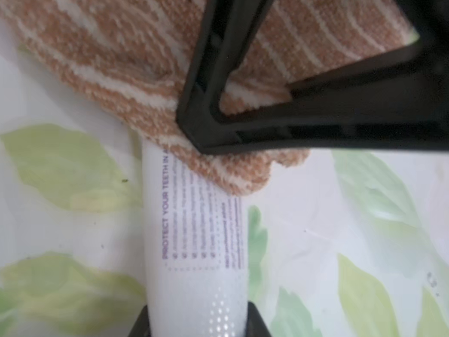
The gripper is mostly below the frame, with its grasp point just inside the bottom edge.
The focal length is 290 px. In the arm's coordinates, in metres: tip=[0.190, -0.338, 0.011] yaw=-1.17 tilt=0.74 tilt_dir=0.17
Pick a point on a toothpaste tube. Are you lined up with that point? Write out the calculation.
Toothpaste tube: at (194, 230)
Where the gripper would land if lowered straight down: (204, 323)
Error right in the picture: about -0.007 m
Error up in the picture: about 0.028 m
Picture right, in the arm's axes = (cos(yaw), sin(yaw)) = (cos(-1.17), sin(-1.17)) = (0.390, -0.921)
Picture up, in the arm's axes = (-sin(yaw), cos(yaw)) = (0.921, 0.390)
Move = error right * picture right + error up * picture up = -0.007 * (0.390, -0.921) + 0.028 * (0.921, 0.390) = (0.023, 0.017) m
New position = tip + move = (0.190, -0.338) + (0.023, 0.017) = (0.213, -0.321) m
Distance to move = sqrt(0.023^2 + 0.017^2) = 0.029 m
Lined up (within 0.02 m)? 0.029 >= 0.02, so no
